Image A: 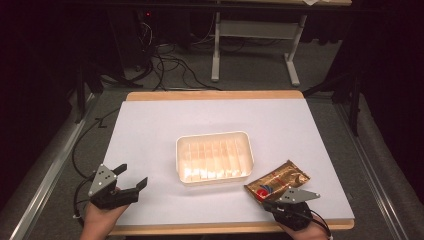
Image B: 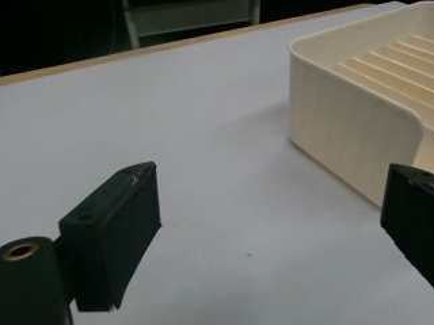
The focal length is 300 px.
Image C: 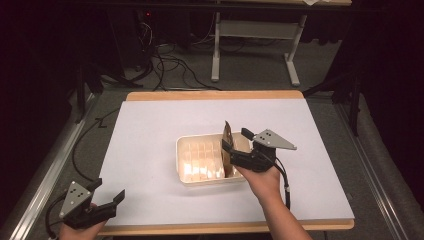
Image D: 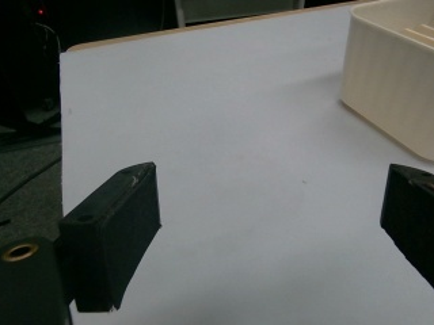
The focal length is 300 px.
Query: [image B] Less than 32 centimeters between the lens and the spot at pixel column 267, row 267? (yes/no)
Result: yes
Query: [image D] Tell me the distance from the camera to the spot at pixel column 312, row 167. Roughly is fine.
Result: 25 centimeters.
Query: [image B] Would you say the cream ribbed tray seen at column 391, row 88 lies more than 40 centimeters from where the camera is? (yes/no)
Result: no
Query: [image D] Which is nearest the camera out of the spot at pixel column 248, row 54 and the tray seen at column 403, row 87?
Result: The tray seen at column 403, row 87 is closer to the camera.
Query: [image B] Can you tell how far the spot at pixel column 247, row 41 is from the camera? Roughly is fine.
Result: Its depth is about 47 centimeters.
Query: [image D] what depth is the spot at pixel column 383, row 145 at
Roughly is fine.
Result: 26 centimeters from the camera.
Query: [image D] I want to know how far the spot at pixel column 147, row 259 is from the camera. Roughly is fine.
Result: Maybe 20 centimeters.
